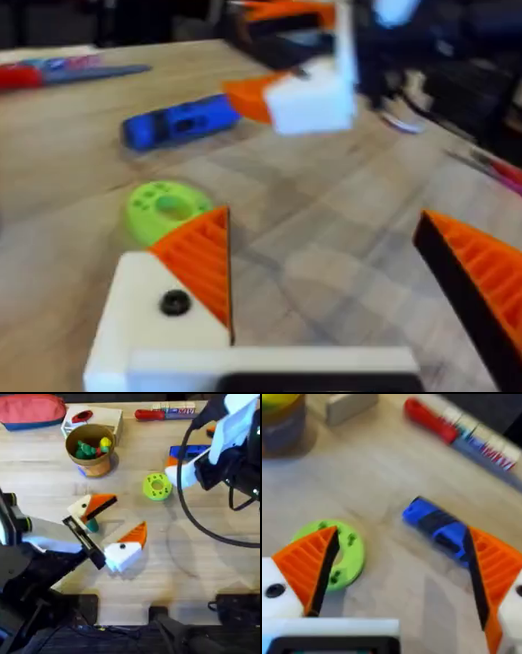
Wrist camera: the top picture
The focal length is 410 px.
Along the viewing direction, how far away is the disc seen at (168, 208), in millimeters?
409mm.
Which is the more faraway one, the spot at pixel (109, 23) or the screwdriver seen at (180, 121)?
The spot at pixel (109, 23).
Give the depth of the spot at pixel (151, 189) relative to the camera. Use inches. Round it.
16in.
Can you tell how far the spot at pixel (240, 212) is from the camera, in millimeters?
453mm.
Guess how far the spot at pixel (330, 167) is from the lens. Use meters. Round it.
0.61m.
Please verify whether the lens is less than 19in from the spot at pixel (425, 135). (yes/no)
No.
